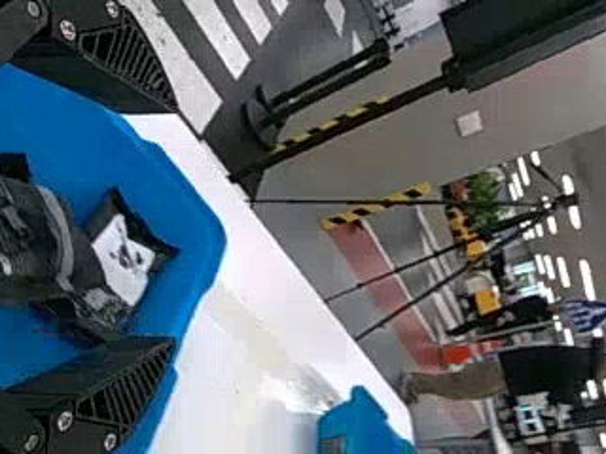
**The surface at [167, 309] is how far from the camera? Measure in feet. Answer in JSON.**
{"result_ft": 1.1}

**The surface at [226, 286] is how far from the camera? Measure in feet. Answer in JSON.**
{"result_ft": 1.7}

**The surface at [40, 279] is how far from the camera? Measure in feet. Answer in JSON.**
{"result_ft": 0.9}

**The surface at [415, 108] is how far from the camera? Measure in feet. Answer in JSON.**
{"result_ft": 7.8}

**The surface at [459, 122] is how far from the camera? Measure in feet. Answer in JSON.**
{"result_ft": 7.8}

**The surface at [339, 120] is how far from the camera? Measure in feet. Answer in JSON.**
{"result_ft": 8.2}

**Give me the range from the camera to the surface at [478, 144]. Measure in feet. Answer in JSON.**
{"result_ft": 8.0}

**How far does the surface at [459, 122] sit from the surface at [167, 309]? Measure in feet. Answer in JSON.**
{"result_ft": 7.8}

